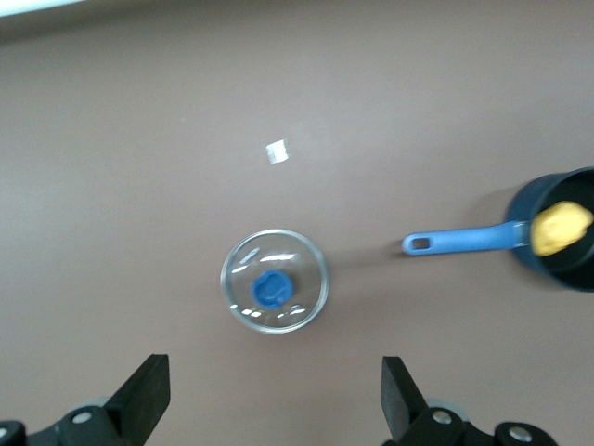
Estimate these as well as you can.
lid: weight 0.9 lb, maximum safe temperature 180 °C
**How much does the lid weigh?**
0.9 lb

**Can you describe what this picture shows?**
A round glass lid lies on a plain greyish-brown surface, with a pot holding a yellow lump to its right and dark gripper fingers at the bottom edge.

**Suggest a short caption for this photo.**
Glass lid beside a pot

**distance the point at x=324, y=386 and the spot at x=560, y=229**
Approx. 43.1 centimetres

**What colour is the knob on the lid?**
The knob on the lid is blue.

